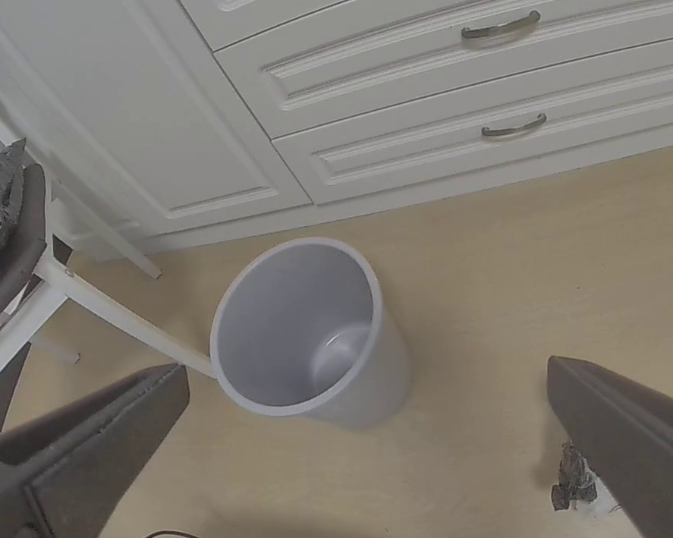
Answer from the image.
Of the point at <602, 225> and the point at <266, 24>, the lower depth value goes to the point at <266, 24>.
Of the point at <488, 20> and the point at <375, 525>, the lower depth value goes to the point at <488, 20>.
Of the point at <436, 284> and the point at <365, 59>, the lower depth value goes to the point at <365, 59>.
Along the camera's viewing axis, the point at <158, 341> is 63.7 cm out.
